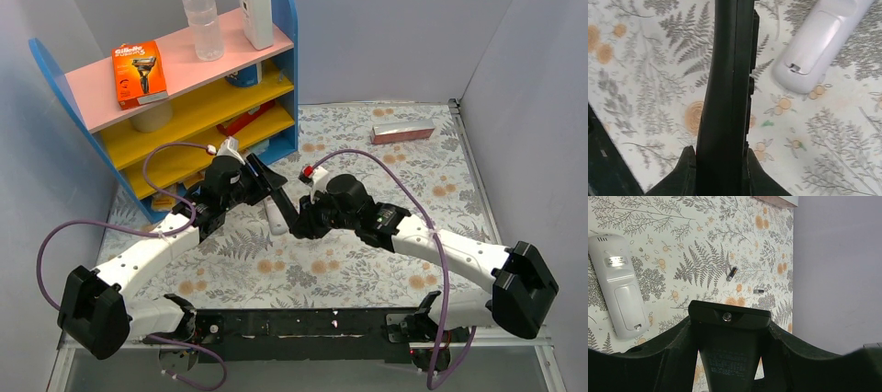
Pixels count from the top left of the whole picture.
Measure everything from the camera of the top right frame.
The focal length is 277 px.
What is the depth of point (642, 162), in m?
0.342
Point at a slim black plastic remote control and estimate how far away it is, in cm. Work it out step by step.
Pixel: (727, 74)
Edge pixels: (707, 89), (749, 93)
Size in the image = sqrt((749 - 707)^2 + (93 - 89)^2) = 42 px
Real size: about 1.7 cm
Depth = focal length * real size / size in the image = 277 * 1.7 / 42 = 11.2 cm
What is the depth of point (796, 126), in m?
0.278
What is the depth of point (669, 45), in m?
0.343
